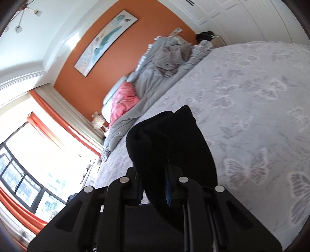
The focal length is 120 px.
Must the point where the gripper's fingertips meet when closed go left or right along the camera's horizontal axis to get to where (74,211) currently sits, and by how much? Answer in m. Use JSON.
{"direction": "left", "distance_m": 0.048}

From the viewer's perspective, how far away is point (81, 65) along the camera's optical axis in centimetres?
175.5

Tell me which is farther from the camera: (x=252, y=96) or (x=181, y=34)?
(x=181, y=34)

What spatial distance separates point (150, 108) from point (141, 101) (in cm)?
16.9

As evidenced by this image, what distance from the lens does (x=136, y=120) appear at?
1.197m

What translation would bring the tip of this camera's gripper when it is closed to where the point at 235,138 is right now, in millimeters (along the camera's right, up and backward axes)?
(217, 3, -136)

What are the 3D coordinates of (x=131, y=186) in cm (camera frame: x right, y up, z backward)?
(-1.6, -4.2, -7.6)

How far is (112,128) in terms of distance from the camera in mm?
1213

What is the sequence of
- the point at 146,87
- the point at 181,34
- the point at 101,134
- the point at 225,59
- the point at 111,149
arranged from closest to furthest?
1. the point at 225,59
2. the point at 111,149
3. the point at 146,87
4. the point at 181,34
5. the point at 101,134

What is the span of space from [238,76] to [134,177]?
0.561 metres

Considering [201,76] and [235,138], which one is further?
[201,76]

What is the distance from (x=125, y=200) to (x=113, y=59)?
7.200 feet

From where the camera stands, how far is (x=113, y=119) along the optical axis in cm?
139.7

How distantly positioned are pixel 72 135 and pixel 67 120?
1.126 ft

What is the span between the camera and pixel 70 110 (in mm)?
2061

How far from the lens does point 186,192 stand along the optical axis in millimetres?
65

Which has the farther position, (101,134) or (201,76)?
(101,134)

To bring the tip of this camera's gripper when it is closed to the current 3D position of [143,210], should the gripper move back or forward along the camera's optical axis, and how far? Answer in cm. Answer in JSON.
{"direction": "forward", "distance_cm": 18.6}

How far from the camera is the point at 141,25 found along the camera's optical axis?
148.9 cm

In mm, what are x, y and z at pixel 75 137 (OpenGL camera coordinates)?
(-1398, -202, -1795)

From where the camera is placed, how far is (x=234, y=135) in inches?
10.81

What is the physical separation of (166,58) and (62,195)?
2.817 metres

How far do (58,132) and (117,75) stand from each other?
69.30 inches

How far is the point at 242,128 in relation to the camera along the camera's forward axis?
0.864ft

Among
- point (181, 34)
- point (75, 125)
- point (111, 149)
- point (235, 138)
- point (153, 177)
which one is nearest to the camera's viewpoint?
point (153, 177)

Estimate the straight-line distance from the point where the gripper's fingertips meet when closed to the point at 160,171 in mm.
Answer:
33

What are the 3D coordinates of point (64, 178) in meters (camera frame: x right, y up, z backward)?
(-1.807, -1.067, -1.732)
